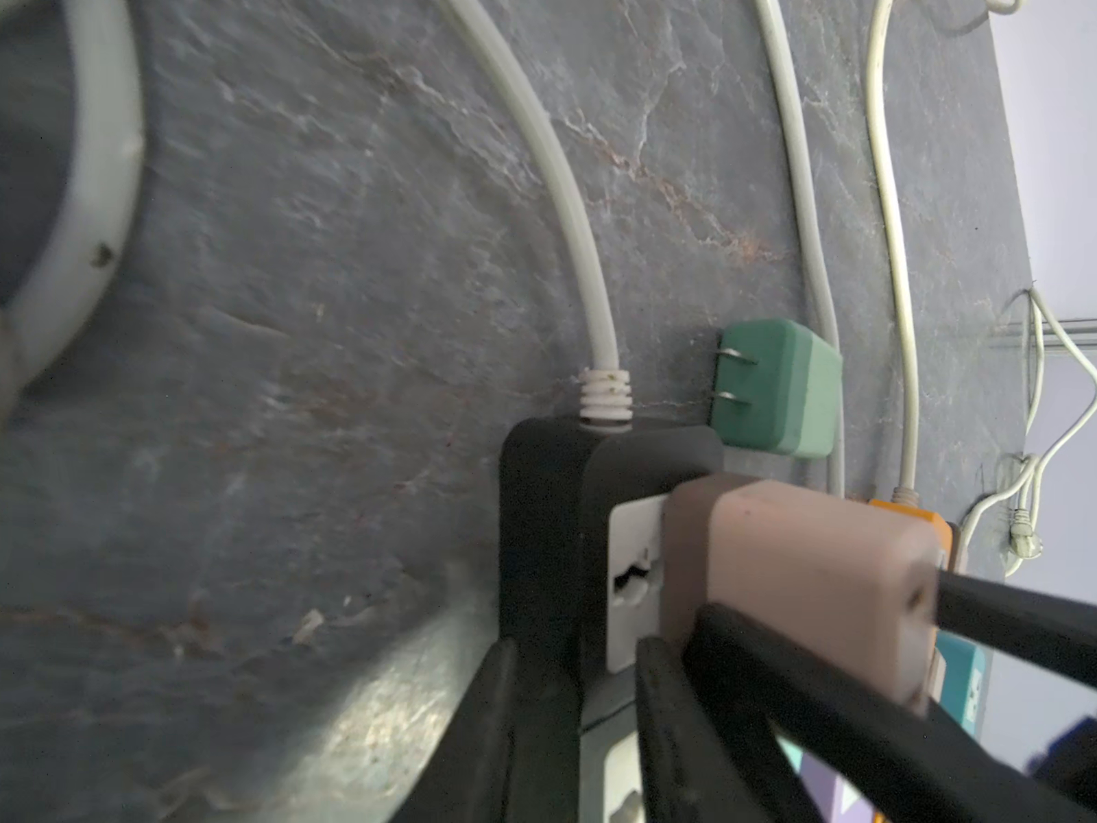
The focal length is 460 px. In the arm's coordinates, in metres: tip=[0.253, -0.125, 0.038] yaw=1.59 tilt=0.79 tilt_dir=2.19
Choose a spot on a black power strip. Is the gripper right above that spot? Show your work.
Black power strip: at (544, 498)
Spot straight below the gripper: (565, 672)
Error right in the picture ~ 0.002 m
Error up in the picture ~ 0.032 m
Picture right, in the arm's axes = (cos(yaw), sin(yaw)) = (cos(1.59), sin(1.59)) = (-0.019, 1.000)
Picture up, in the arm's axes = (-sin(yaw), cos(yaw)) = (-1.000, -0.019)
Move = error right * picture right + error up * picture up = 0.002 * (-0.019, 1.000) + 0.032 * (-1.000, -0.019) = (-0.032, 0.001) m
Target = tip + move = (0.253, -0.125) + (-0.032, 0.001) = (0.221, -0.124) m
Distance to move = sqrt((-0.032)**2 + 0.001**2) = 0.032 m
Lined up (within 0.02 m)? 0.032 >= 0.02, so no
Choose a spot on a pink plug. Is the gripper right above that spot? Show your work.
Pink plug: at (799, 570)
Spot straight below the gripper: (565, 672)
Error right in the picture ~ 0.023 m
Error up in the picture ~ 0.025 m
Picture right, in the arm's axes = (cos(yaw), sin(yaw)) = (cos(1.59), sin(1.59)) = (-0.019, 1.000)
Picture up, in the arm's axes = (-sin(yaw), cos(yaw)) = (-1.000, -0.019)
Move = error right * picture right + error up * picture up = 0.023 * (-0.019, 1.000) + 0.025 * (-1.000, -0.019) = (-0.025, 0.023) m
Target = tip + move = (0.253, -0.125) + (-0.025, 0.023) = (0.228, -0.102) m
Distance to move = sqrt((-0.025)**2 + 0.023**2) = 0.034 m
Lined up (within 0.02 m)? 0.034 >= 0.02, so no
